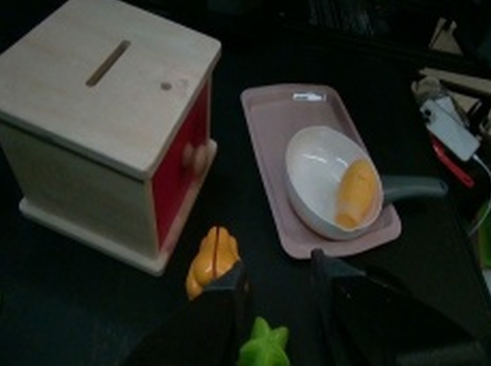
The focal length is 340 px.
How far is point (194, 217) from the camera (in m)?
0.338
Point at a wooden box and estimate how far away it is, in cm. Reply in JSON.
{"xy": [116, 114], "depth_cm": 23.4}
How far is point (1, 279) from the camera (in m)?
0.273
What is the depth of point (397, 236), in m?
0.373
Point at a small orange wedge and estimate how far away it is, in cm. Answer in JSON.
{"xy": [211, 264], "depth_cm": 27.1}
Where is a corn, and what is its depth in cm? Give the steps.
Pixel: (361, 197)
Edges: (337, 191), (375, 197)
Size in the image = sqrt((375 - 337)**2 + (197 - 191)**2) = 38 px
Physical size ~ 4.0 cm
Depth = focal length * physical size / size in the image = 340 * 4.0 / 38 = 35.8 cm
